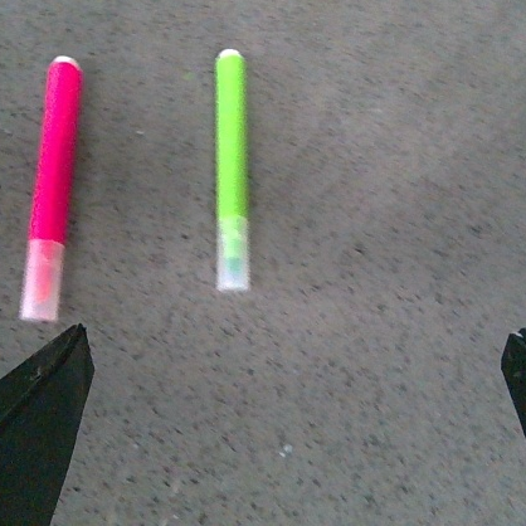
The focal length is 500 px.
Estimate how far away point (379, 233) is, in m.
0.264
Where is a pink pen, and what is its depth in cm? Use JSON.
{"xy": [64, 76], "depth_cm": 24.7}
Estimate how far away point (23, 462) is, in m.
0.077
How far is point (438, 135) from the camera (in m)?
0.294
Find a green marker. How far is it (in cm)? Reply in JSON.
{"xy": [229, 67], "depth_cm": 26.9}
